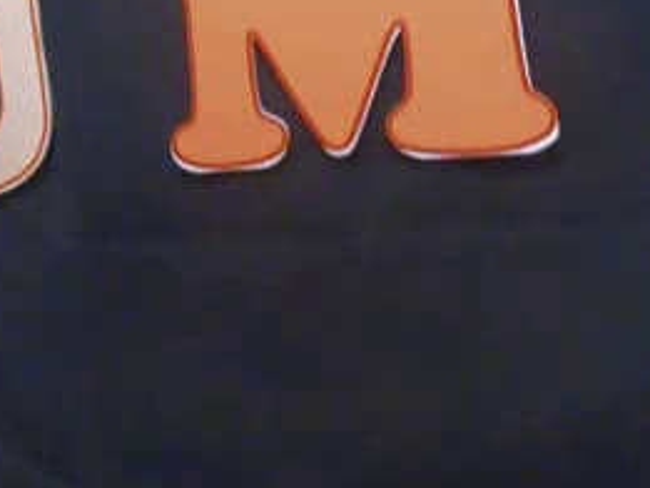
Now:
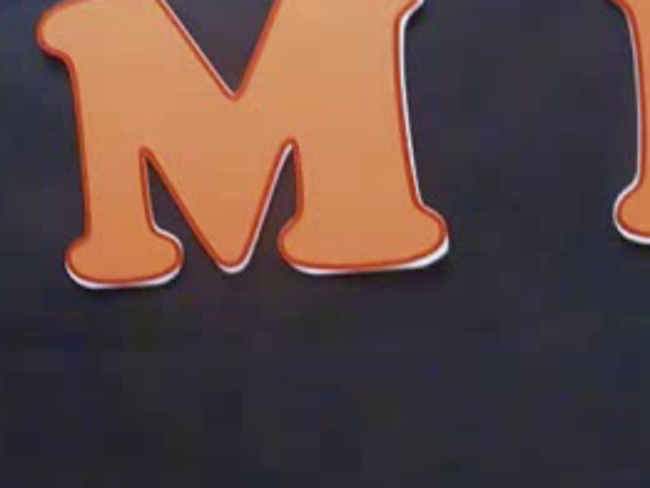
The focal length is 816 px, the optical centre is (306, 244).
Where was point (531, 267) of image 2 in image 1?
[644, 159]
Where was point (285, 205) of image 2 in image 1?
[393, 88]
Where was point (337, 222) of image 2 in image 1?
[446, 106]
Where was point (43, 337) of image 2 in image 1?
[145, 226]
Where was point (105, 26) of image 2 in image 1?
out of view
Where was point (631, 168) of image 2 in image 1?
out of view
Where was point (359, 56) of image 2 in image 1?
out of view
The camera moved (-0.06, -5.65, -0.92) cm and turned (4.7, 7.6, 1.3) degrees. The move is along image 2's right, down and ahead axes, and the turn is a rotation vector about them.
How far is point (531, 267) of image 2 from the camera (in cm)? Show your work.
In image 1: (644, 159)
Lens distortion: too large to triangulate
Depth ≈ 72.0 cm
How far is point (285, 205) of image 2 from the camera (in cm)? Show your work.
In image 1: (393, 88)
Lens distortion: too large to triangulate
Depth ≈ 74.5 cm
